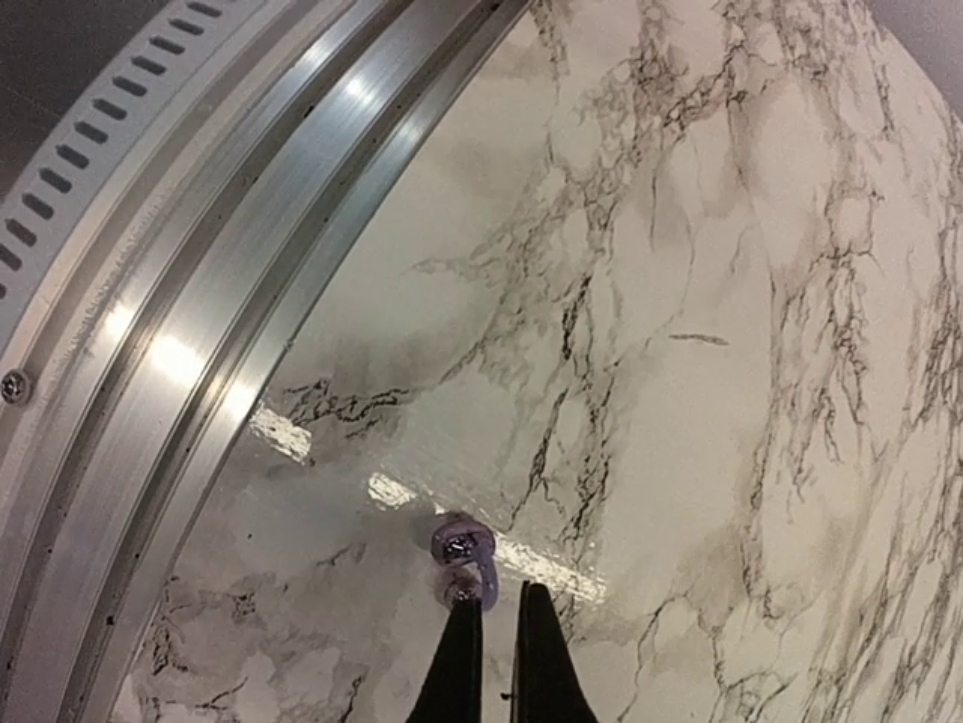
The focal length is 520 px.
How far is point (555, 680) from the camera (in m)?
0.064
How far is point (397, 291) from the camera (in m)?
0.156
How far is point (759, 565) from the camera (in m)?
0.176
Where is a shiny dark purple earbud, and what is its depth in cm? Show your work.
Location: (462, 541)
Opposite edges: (439, 564), (492, 560)
Apparent size = sqrt((492 - 439)^2 + (564 - 560)^2) = 53 px
Actual size ≈ 1.6 cm
Depth = focal length * actual size / apparent size = 520 * 1.6 / 53 = 15.7 cm
